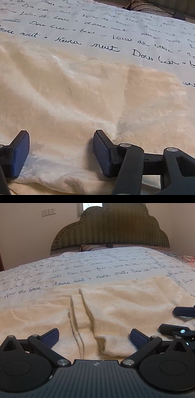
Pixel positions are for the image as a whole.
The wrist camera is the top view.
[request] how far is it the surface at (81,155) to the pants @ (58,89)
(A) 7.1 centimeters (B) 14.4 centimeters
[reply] (A)
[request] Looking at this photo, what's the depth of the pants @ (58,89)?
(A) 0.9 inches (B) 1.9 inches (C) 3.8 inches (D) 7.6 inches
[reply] (D)
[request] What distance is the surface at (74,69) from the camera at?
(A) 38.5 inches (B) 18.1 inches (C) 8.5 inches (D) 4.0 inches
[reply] (C)
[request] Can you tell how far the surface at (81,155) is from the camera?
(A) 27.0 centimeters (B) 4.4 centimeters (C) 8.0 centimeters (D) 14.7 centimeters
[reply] (D)
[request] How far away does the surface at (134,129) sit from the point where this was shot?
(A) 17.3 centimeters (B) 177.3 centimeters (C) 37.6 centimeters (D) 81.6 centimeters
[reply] (A)
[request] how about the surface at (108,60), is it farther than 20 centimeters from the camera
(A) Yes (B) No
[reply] (A)
